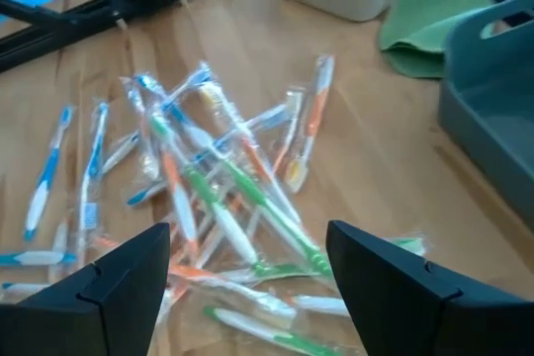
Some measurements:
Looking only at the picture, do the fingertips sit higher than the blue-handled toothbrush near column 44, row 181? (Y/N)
N.

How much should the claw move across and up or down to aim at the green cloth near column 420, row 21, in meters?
0.199 m right and 0.094 m up, then it's aligned.

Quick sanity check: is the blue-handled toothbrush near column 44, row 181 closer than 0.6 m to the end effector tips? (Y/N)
Y.

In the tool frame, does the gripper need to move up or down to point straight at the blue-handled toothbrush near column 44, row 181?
For pointing at the blue-handled toothbrush near column 44, row 181, the required vertical shift in the gripper's own frame is down.

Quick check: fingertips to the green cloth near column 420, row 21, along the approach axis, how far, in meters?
Something like 0.281 m.

